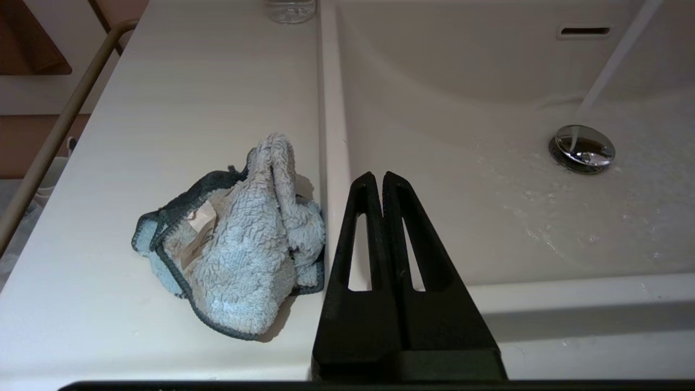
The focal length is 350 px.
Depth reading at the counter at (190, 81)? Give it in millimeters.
roughly 396 millimetres
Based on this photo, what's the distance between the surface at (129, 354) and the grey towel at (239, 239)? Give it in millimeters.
roughly 114 millimetres
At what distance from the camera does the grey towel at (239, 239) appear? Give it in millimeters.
roughly 191 millimetres
